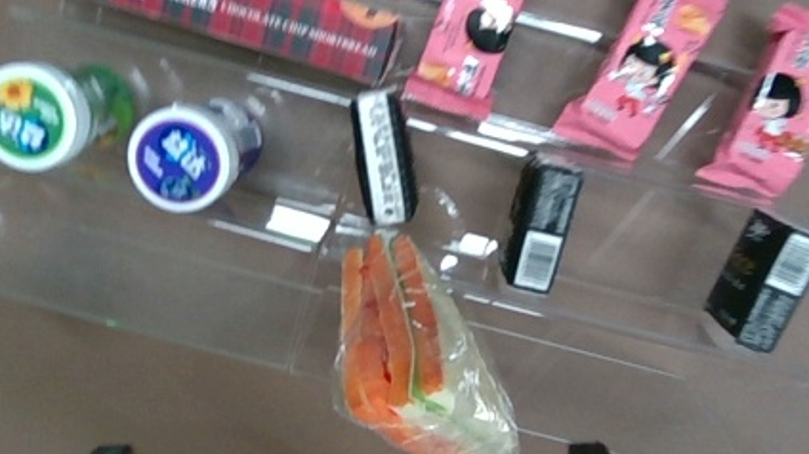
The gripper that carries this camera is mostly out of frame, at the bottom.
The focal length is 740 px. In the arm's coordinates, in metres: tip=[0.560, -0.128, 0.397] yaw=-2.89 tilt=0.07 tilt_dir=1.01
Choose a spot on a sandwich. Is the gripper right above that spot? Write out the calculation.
Sandwich: pixel (418, 365)
Going straight down, the gripper lands at: (413, 212)
Gap right in the image ≈ 0.007 m
Gap up in the image ≈ -0.046 m
Image right, in the arm's axes = (cos(yaw), sin(yaw)) = (cos(-2.89), sin(-2.89)) = (-0.969, -0.249)
Image up, in the arm's axes = (-sin(yaw), cos(yaw)) = (0.249, -0.969)
Move = gap right × image right + gap up × image up = 0.007 × (-0.969, -0.249) + (-0.046) × (0.249, -0.969) = (-0.018, 0.043) m
Goal = tip + move = (0.560, -0.128) + (-0.018, 0.043) = (0.542, -0.085) m
Length of the move = √((-0.018)² + 0.043²) = 0.047 m
Lined up (within 0.02 m)? 0.047 ≥ 0.02, so no
